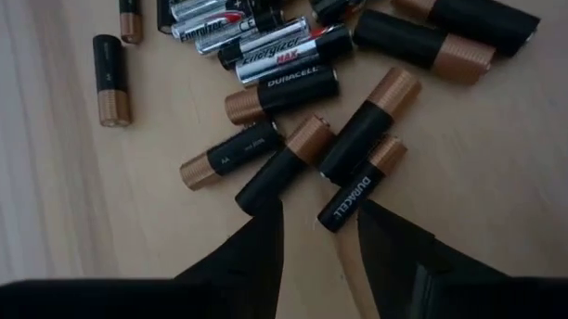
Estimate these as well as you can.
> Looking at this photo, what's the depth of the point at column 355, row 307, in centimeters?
11.6 cm
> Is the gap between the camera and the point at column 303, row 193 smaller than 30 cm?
Yes
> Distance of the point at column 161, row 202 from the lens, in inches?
5.9 in
